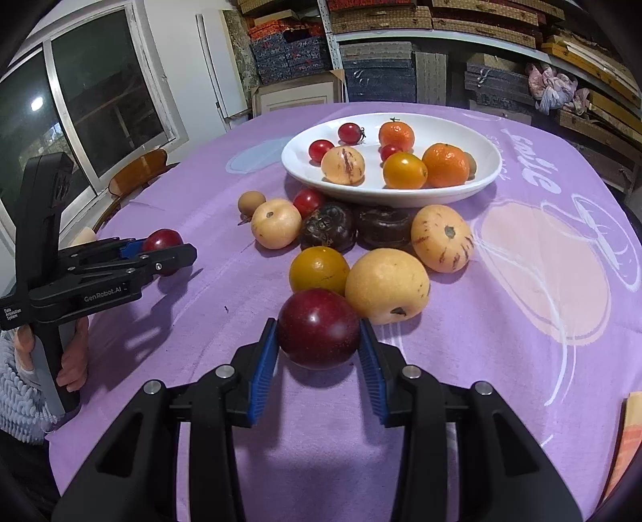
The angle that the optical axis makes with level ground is 45 deg.
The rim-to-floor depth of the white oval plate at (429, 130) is 3.0 cm.
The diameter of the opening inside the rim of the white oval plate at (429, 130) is 25.1 cm.
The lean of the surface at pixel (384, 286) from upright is 50 deg.
